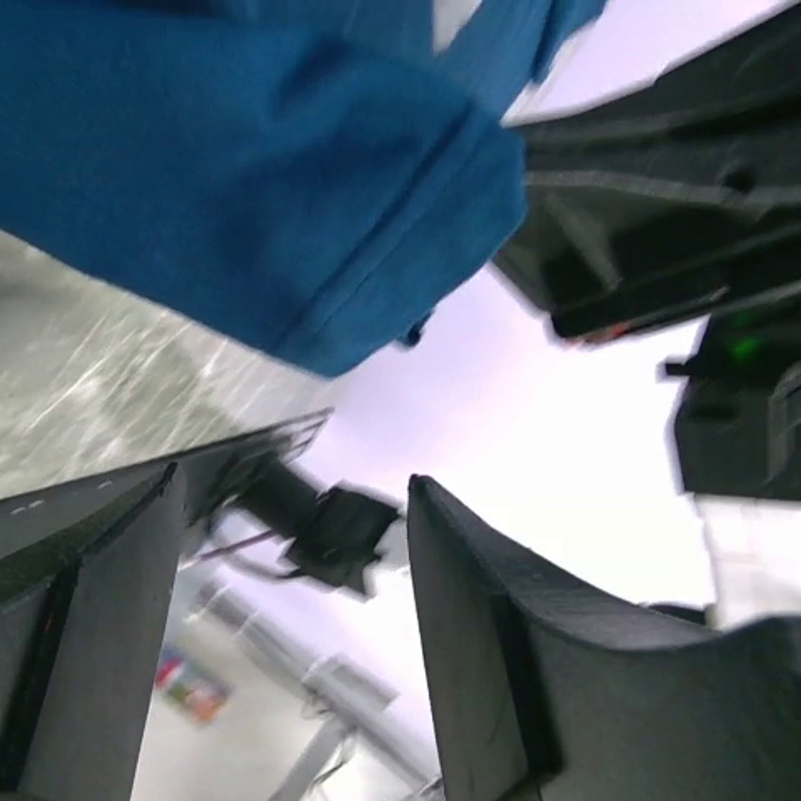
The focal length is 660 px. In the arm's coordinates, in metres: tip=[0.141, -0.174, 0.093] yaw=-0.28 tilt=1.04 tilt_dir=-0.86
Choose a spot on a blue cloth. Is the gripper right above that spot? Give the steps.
Blue cloth: at (294, 179)
Where the gripper would land: (9, 276)
Gap right in the picture ≈ 0.048 m
Gap up in the picture ≈ 0.032 m
Picture right, in the arm's axes = (cos(yaw), sin(yaw)) = (cos(-0.28), sin(-0.28)) = (0.961, -0.276)
Picture up, in the arm's axes = (-sin(yaw), cos(yaw)) = (0.276, 0.961)
Move = gap right × picture right + gap up × picture up = 0.048 × (0.961, -0.276) + 0.032 × (0.276, 0.961) = (0.055, 0.018) m
Goal = tip + move = (0.141, -0.174) + (0.055, 0.018) = (0.196, -0.156) m
Length of the move = √(0.055² + 0.018²) = 0.058 m
Lined up (within 0.02 m)? 0.058 ≥ 0.02, so no
